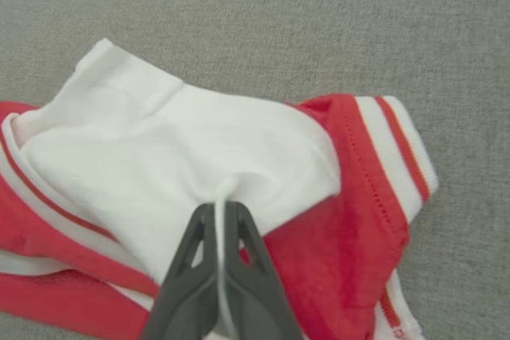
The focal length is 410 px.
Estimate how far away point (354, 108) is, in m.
0.14
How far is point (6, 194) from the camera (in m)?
0.16
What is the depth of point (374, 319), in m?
0.12
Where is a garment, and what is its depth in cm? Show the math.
Position in the image: (7, 201)
Edges: (71, 329), (155, 68)
Apparent span = √((155 − 71)² + (329 − 68)²) = 274 px
Actual span ≈ 11.5 cm
Distance from the camera = focal length × actual span / apparent span = 410 × 11.5 / 274 = 17.2 cm
